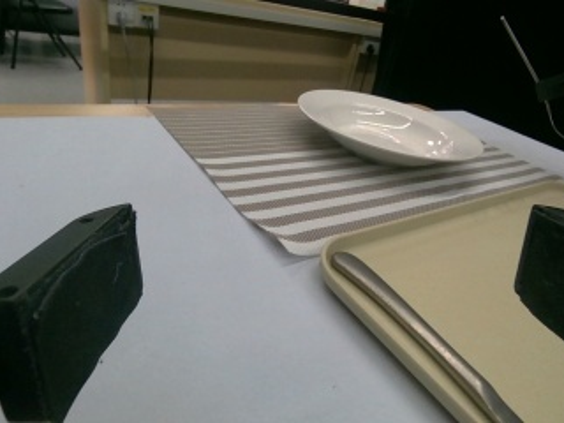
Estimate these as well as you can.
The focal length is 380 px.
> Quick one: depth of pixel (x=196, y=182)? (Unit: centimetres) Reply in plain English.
The distance between the lens and pixel (x=196, y=182) is 30.6 cm.
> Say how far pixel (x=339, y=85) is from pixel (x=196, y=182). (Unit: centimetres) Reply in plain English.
In the real scene, pixel (x=339, y=85) and pixel (x=196, y=182) are separated by 187.6 cm, point to point.
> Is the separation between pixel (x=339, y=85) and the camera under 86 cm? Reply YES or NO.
NO
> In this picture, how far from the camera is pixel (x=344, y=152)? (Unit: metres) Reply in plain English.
Pixel (x=344, y=152) appears at a camera distance of 0.425 m.
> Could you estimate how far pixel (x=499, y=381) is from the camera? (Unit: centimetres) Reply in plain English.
The range from the camera to pixel (x=499, y=381) is 18.4 cm.
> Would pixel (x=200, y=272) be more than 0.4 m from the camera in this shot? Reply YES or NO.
NO
